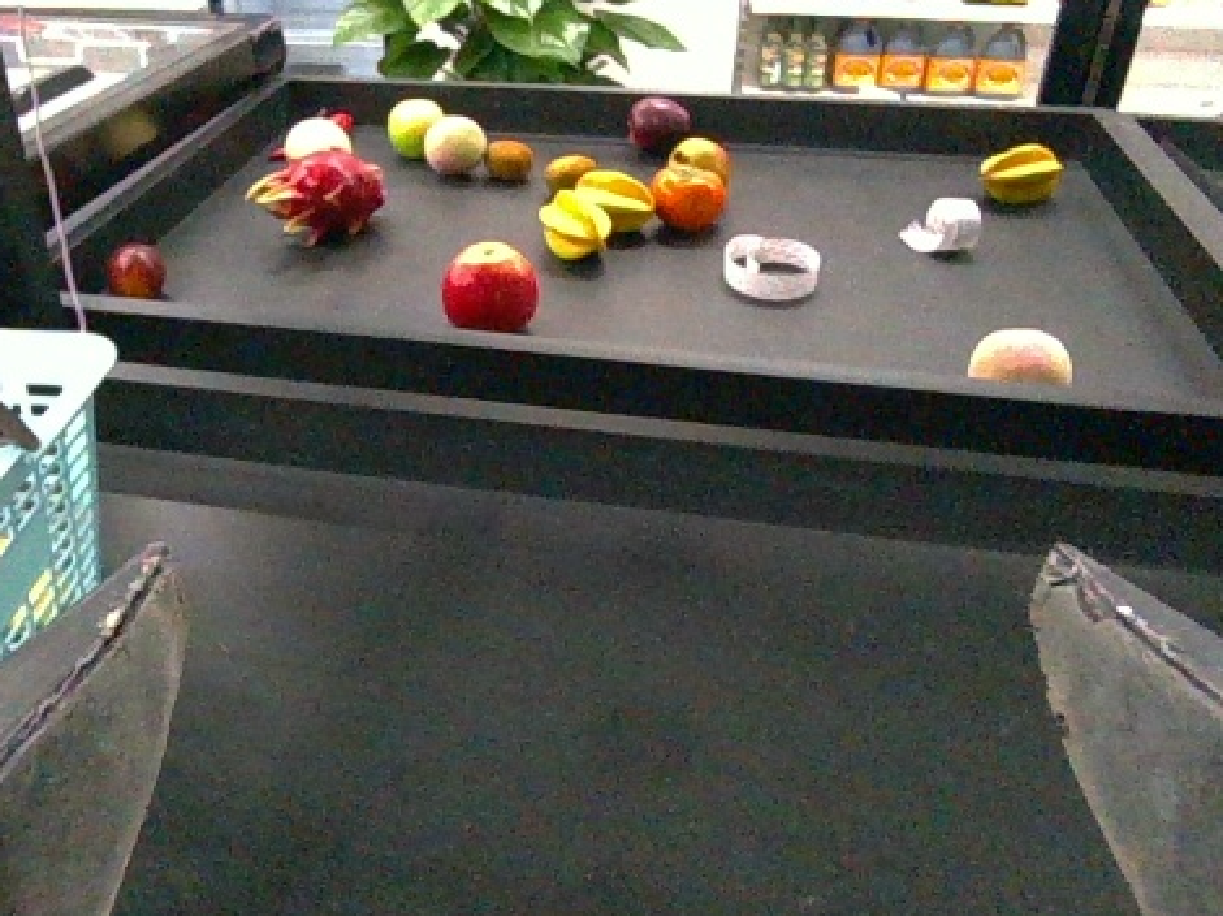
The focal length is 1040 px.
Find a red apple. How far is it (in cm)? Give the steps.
Position in the image: (490, 287)
Edges: (443, 286), (537, 286)
Size in the image = 537 − 443 = 94 px
Physical size ≈ 9.1 cm
Distance from the camera = focal length × physical size / size in the image = 1040 × 9.1 / 94 = 100.7 cm
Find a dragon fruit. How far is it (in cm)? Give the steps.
Position in the image: (323, 193)
Edges: (271, 211), (381, 180)
Size in the image = √((381 − 271)² + (211 − 180)²) = 114 px
Physical size ≈ 13.7 cm
Distance from the camera = focal length × physical size / size in the image = 1040 × 13.7 / 114 = 125.0 cm
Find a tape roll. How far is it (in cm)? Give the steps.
Position in the image: (774, 271)
Edges: (725, 263), (818, 276)
Size in the image = √((818 − 725)² + (276 − 263)²) = 94 px
Physical size ≈ 9.9 cm
Distance from the camera = focal length × physical size / size in the image = 1040 × 9.9 / 94 = 109.5 cm
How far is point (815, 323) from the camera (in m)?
1.041
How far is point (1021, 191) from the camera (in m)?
1.290
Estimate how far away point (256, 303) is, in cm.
109.0
